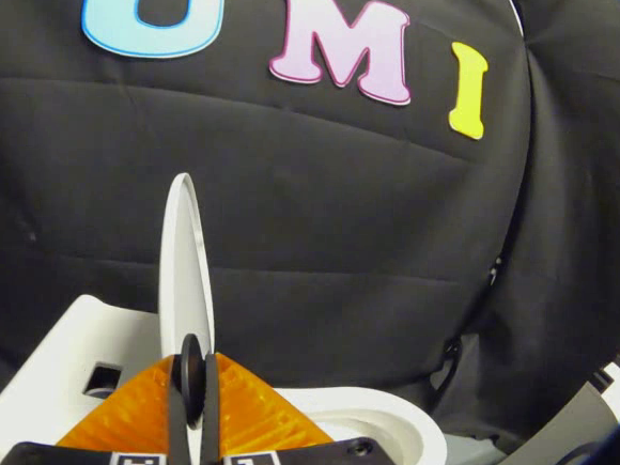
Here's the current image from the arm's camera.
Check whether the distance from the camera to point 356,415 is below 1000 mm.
Yes.
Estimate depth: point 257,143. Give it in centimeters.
Somewhere near 68.1 cm.
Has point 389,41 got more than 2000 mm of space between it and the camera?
No.
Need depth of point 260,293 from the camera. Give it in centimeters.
77.9 cm or so.
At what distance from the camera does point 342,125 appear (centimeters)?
Depth: 74.7 cm.
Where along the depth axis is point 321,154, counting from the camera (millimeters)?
I'd estimate 745 mm.
